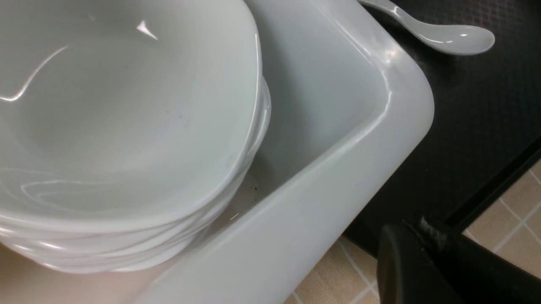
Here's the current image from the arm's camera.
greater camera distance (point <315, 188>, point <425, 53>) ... point <425, 53>
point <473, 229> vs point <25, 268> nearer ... point <25, 268>
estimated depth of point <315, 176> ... 119 mm
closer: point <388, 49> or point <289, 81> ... point <388, 49>
